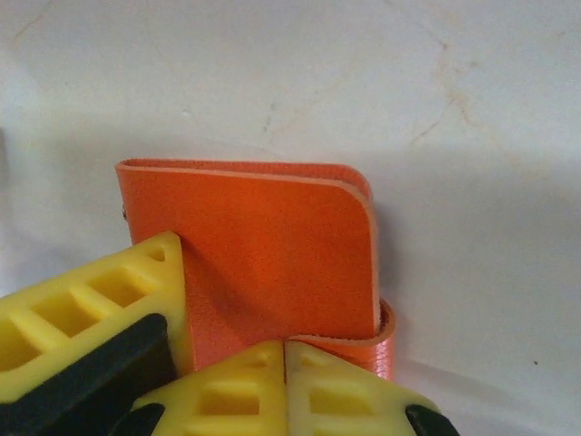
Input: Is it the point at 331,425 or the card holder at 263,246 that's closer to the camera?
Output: The point at 331,425.
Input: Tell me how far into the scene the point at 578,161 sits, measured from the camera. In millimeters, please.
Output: Approx. 66 millimetres.
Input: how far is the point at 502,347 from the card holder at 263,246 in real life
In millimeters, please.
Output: Approx. 55 millimetres.
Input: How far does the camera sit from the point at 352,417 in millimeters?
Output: Approx. 61 millimetres.
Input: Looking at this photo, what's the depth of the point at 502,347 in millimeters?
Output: Approx. 83 millimetres.
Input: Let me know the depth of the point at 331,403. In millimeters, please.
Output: Approx. 73 millimetres.
